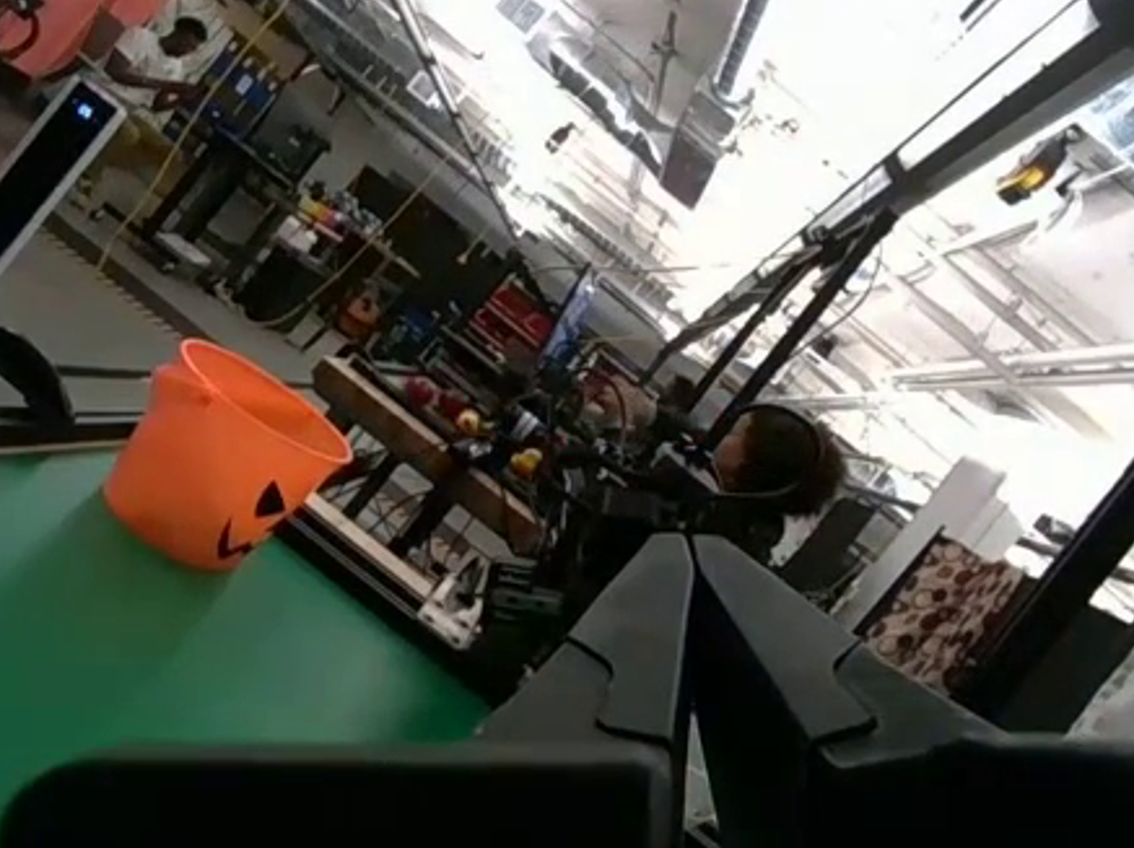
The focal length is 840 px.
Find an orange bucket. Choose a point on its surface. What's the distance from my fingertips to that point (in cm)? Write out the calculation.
Where the fingertips would meet: at (698, 579), depth ≈ 11.0 cm
Orange bucket: at (232, 452), depth ≈ 55.3 cm
Ahead = object depth − fingertip depth = 55.3 − 11.0 = 44.3 cm
Right of the fingertips ≈ -26.6 cm
Down from the fingertips ≈ -0.6 cm
Total distance = √(ahead² + right² + down²) = √(44.3² + (-26.6)² + (-0.6)²) = 51.7 cm
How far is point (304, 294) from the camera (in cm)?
515.5
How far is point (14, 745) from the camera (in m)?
0.347
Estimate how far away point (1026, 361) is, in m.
4.497
